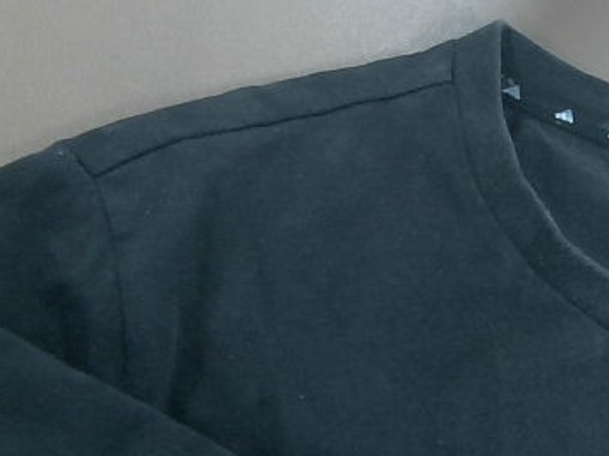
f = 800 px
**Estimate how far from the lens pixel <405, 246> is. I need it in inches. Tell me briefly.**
9.6 inches, roughly.

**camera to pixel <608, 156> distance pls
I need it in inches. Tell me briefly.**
Roughly 10.7 inches.

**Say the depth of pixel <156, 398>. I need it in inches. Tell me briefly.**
Approximately 8.7 inches.

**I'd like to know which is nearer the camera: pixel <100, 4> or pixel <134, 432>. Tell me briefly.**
Pixel <134, 432>, I think.

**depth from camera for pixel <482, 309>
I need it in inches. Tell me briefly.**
Around 9.6 inches.

